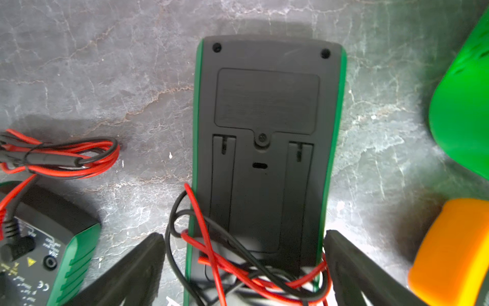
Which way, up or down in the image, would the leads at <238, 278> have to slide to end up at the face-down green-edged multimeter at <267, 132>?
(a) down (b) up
(b)
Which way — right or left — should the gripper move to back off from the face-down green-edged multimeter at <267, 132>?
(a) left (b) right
(a)
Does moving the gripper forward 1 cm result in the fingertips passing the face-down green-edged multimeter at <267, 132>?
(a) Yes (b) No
(b)
